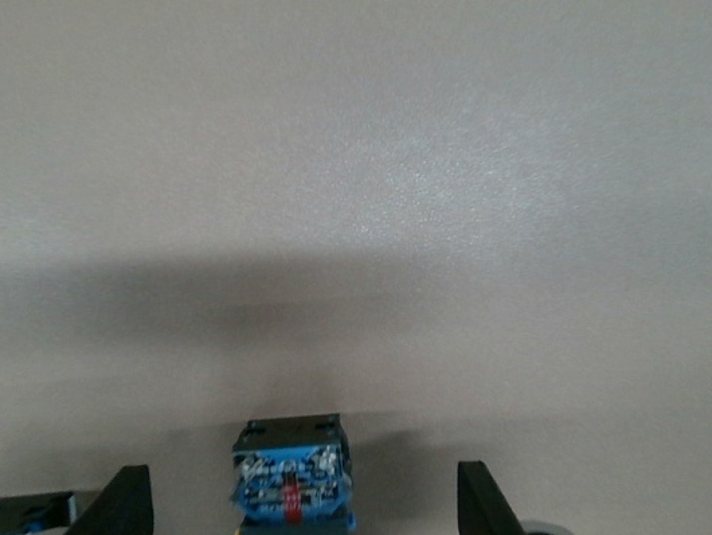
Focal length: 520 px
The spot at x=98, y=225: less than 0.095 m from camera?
No
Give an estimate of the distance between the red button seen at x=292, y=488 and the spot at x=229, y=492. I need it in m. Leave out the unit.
0.044
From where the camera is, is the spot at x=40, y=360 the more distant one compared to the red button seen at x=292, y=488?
Yes
